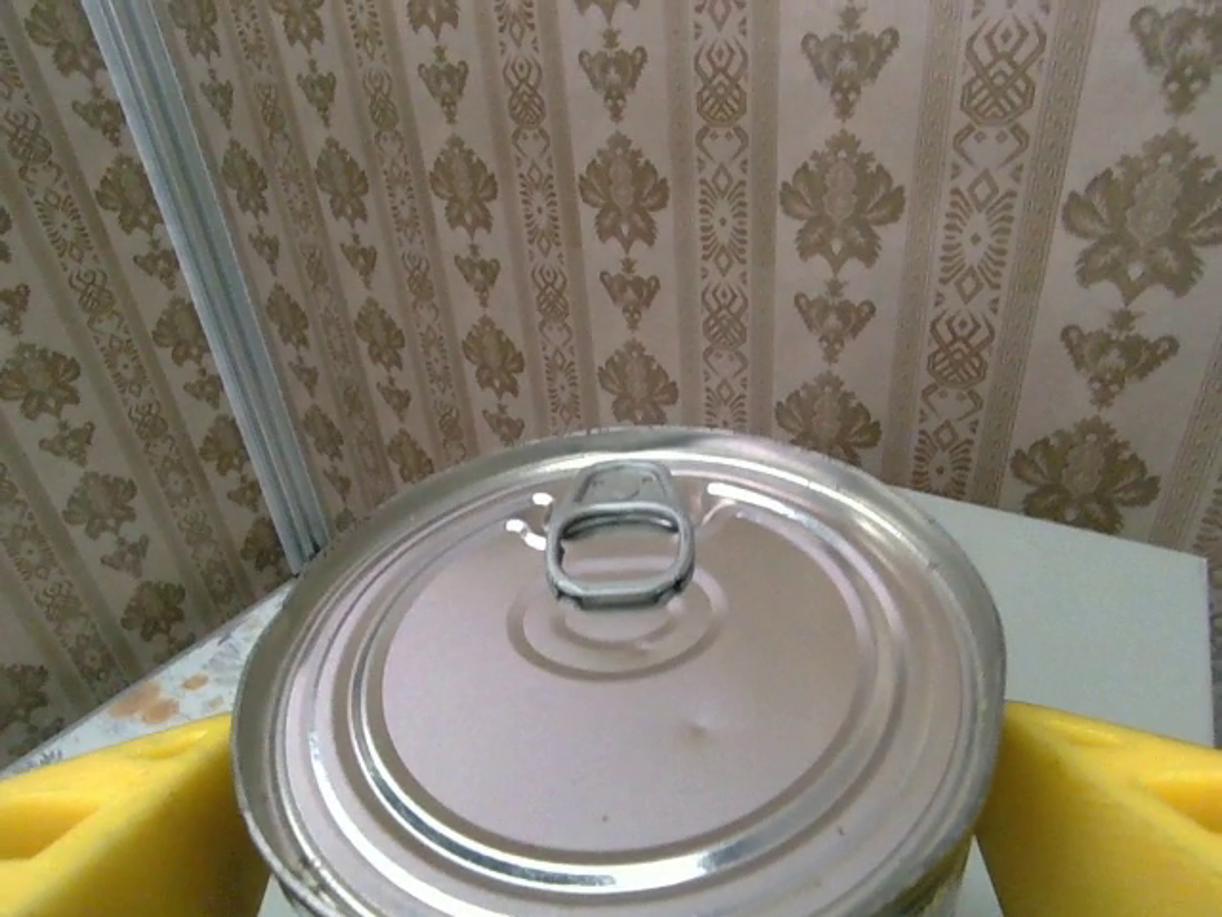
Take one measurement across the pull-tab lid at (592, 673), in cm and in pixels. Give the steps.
Actual size ~ 8.5 cm
Edges: (247, 673), (1001, 673)
Size in the image = 1001 - 247 = 754 px
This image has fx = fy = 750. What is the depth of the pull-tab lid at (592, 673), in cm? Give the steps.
Depth = focal length * actual size / size in the image = 750 * 8.5 / 754 = 8.5 cm
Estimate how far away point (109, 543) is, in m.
0.754
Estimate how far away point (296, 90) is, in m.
0.600
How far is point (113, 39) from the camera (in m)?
0.647
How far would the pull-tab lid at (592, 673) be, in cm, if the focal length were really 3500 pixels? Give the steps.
Depth = focal length * actual size / size in the image = 3500 * 8.5 / 754 = 39.5 cm
